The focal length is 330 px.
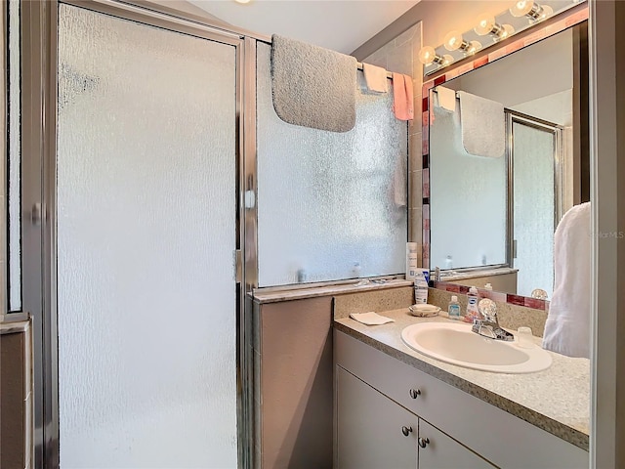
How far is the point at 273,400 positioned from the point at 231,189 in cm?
89

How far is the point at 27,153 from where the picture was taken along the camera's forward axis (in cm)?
105

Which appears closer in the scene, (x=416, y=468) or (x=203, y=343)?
(x=416, y=468)

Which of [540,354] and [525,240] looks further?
[525,240]

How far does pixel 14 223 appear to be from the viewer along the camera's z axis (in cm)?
104

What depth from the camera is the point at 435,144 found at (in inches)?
67.7

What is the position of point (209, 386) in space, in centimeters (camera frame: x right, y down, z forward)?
(-42, 62, 137)

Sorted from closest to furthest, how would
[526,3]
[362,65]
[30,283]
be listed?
[30,283], [526,3], [362,65]

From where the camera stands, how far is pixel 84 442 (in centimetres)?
119

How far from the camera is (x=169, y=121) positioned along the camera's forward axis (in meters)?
1.27

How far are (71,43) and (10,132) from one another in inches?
14.2

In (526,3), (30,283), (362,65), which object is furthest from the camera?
(362,65)

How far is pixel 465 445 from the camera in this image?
920 mm

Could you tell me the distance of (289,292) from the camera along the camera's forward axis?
145 cm

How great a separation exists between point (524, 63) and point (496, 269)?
847mm

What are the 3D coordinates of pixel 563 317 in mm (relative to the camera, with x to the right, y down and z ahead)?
(556, 182, 738)

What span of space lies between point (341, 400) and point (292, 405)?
0.70 feet

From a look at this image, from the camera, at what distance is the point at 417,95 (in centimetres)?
179

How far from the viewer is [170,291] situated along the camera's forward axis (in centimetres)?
129

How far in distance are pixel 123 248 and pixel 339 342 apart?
3.09ft

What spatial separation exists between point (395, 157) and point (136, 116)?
123 centimetres

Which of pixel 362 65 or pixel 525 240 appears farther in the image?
pixel 362 65

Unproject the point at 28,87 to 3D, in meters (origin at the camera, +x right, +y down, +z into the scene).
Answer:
(-0.89, -0.46, 1.05)
